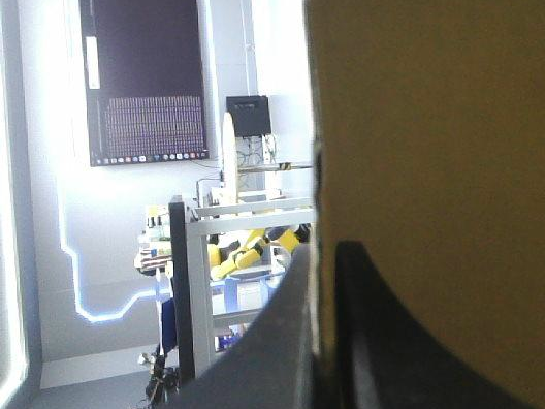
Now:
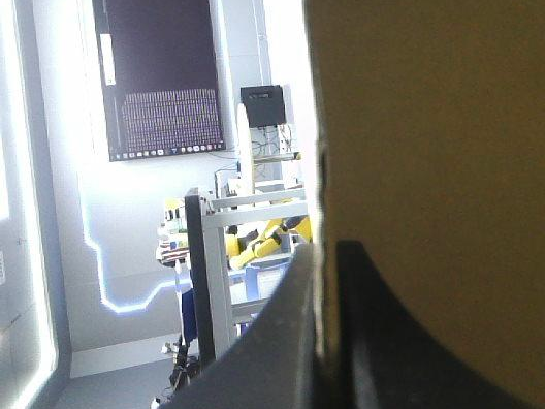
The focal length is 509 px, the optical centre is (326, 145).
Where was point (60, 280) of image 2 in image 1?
[34, 287]
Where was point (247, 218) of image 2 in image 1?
[230, 227]
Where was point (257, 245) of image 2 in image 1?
[239, 255]
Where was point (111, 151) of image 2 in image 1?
[93, 156]
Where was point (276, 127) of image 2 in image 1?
[260, 138]
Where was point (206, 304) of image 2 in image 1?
[188, 313]
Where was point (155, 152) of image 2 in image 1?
[137, 158]
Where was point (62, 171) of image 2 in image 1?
[40, 175]
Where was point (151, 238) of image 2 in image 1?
[130, 246]
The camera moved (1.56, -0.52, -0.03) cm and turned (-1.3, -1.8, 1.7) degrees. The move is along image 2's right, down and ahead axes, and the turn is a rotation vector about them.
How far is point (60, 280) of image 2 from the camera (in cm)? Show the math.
Match in image 1: (34, 287)
Lens distortion: small
With the camera's turn undone = (34, 287) rotated by (1.3, 1.8, -1.7) degrees = (61, 280)
Parallax in x = 61 - 60 = 1 px, too small to triangulate
Estimated depth ≈ 615.3 cm
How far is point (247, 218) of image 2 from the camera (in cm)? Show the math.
Match in image 1: (230, 227)
Lens distortion: small
With the camera's turn undone = (230, 227) rotated by (1.3, 1.8, -1.7) degrees = (249, 217)
Parallax in x = 249 - 247 = 2 px, too small to triangulate
Estimated depth ≈ 177.5 cm
